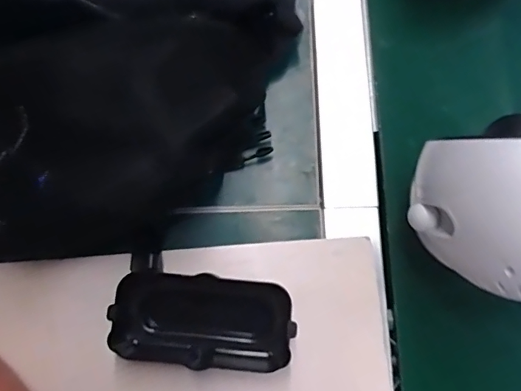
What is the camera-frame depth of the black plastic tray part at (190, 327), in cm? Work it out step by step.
Edges: (106, 314), (297, 330)
True size parallel to the image plane ~ 12.1 cm
Size in pixels = sqrt((297 - 106)**2 + (330 - 314)**2) = 192 px
Focal length ~ 470 px
Distance = focal length * true size / size in pixels = 470 * 12.1 / 192 = 29.6 cm
